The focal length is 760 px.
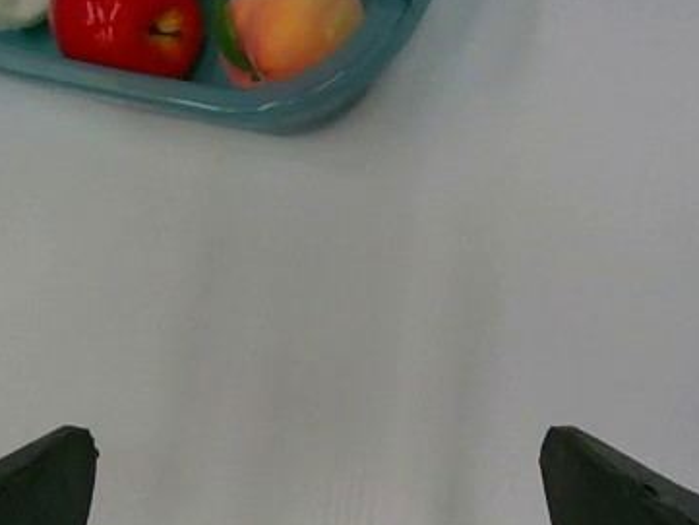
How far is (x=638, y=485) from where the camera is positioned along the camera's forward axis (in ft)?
0.35

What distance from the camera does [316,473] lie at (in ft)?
1.23

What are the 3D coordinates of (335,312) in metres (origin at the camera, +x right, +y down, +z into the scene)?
(-0.007, 0.027, 0.401)

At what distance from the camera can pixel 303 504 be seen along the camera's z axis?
37.3 centimetres

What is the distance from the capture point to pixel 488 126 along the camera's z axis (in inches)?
16.37

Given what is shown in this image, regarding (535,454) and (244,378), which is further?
(244,378)

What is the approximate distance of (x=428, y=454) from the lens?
0.37 meters

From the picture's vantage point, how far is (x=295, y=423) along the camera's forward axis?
15.21 inches

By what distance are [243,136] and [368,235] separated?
98 millimetres

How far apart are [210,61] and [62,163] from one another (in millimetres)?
111

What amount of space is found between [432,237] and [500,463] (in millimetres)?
121

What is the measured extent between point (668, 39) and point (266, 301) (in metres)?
0.25

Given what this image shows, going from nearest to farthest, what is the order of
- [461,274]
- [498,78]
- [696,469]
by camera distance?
[696,469], [461,274], [498,78]

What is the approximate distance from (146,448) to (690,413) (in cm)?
27.5

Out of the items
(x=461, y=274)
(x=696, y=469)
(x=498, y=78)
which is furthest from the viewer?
(x=498, y=78)

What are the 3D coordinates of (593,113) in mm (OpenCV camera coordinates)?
(127, -77, 406)

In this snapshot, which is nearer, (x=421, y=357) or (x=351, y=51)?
(x=351, y=51)

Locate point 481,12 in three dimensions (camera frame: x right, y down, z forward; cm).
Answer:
(7.3, -13.8, 43.9)

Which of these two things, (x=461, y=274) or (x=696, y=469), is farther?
(x=461, y=274)

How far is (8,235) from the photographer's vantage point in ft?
1.50

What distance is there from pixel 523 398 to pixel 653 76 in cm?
18.2

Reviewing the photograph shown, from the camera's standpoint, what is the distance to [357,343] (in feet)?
1.29

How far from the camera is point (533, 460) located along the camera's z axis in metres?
0.36
